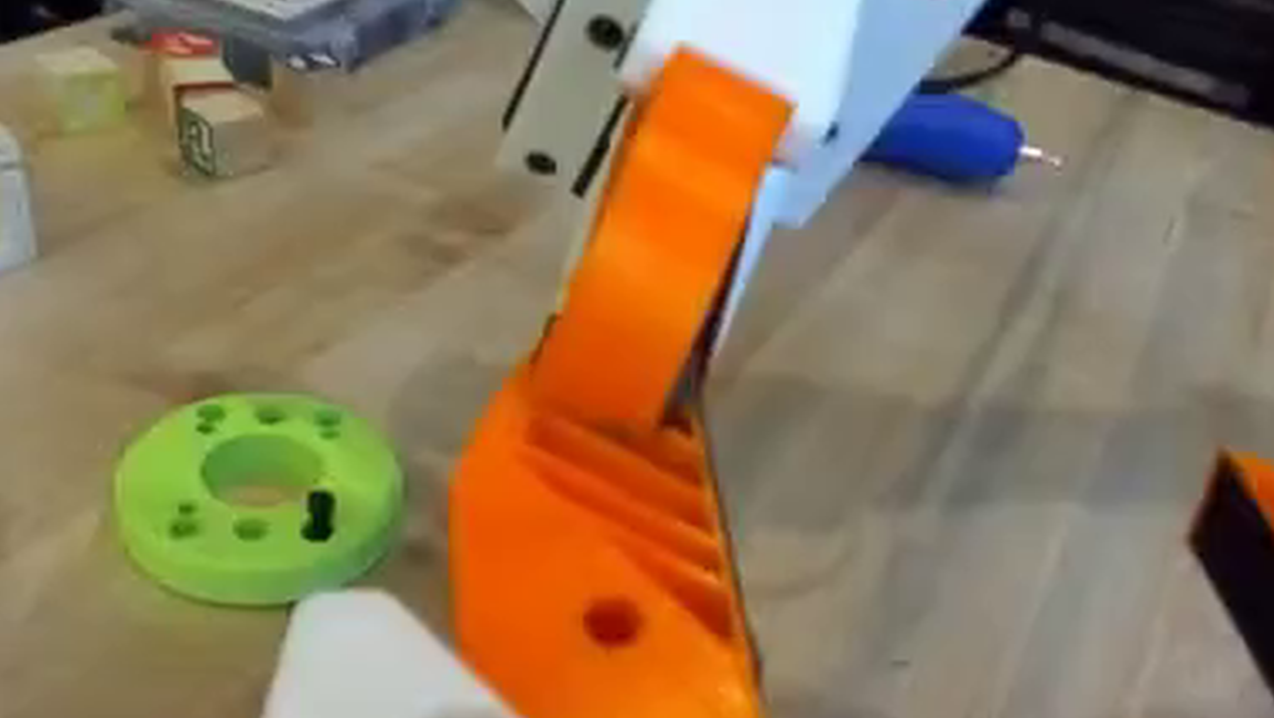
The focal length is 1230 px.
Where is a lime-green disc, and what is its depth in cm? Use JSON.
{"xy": [257, 480], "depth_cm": 41.3}
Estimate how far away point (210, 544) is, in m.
0.37
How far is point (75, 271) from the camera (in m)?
0.50
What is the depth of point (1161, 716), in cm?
39.5
